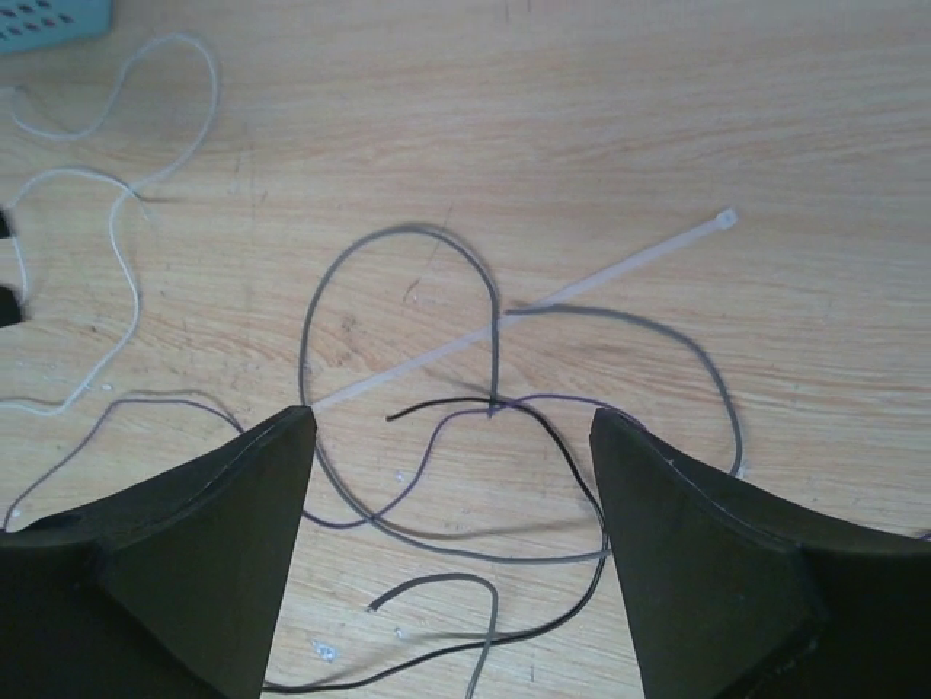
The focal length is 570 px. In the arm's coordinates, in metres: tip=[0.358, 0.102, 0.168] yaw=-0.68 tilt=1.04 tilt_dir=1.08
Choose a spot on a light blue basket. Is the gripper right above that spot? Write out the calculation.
Light blue basket: at (50, 22)
Going straight down, the gripper lands at: (551, 425)
Error right in the image: about -0.330 m
Error up in the image: about 0.272 m
Image right, in the arm's axes = (cos(yaw), sin(yaw)) = (cos(-0.68), sin(-0.68)) = (0.778, -0.629)
Image up, in the arm's axes = (-sin(yaw), cos(yaw)) = (0.629, 0.778)
Move = error right * image right + error up * image up = -0.330 * (0.778, -0.629) + 0.272 * (0.629, 0.778) = (-0.086, 0.419) m
Target = tip + move = (0.358, 0.102) + (-0.086, 0.419) = (0.272, 0.521) m
Distance to move = sqrt((-0.086)^2 + 0.419^2) = 0.428 m
Lined up (within 0.02 m)? 0.428 >= 0.02, so no
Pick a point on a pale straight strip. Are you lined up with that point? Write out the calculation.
Pale straight strip: at (725, 219)
Going straight down, the gripper lands at: (551, 425)
Error right in the image: about 0.088 m
Error up in the image: about 0.101 m
Image right, in the arm's axes = (cos(yaw), sin(yaw)) = (cos(-0.68), sin(-0.68)) = (0.778, -0.629)
Image up, in the arm's axes = (-sin(yaw), cos(yaw)) = (0.629, 0.778)
Move = error right * image right + error up * image up = 0.088 * (0.778, -0.629) + 0.101 * (0.629, 0.778) = (0.132, 0.023) m
Target = tip + move = (0.358, 0.102) + (0.132, 0.023) = (0.490, 0.125) m
Distance to move = sqrt(0.132^2 + 0.023^2) = 0.134 m
Lined up (within 0.02 m)? 0.134 >= 0.02, so no
